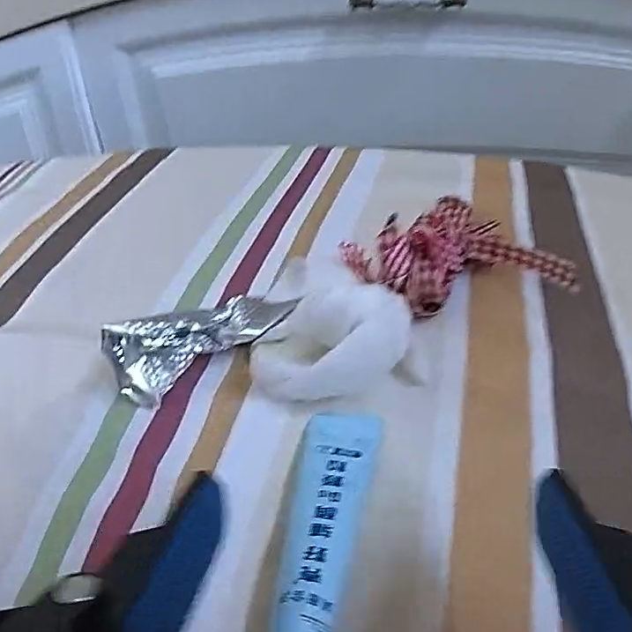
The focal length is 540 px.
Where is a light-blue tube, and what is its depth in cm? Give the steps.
Location: (324, 537)
Edges: (284, 530), (354, 545)
Apparent size = sqrt((354 - 284)^2 + (545 - 530)^2) = 72 px
True size ≈ 1.9 cm
Distance = focal length * true size / apparent size = 540 * 1.9 / 72 = 14.2 cm
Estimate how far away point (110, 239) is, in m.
0.283
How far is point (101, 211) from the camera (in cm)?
31.2
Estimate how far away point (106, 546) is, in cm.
14.5
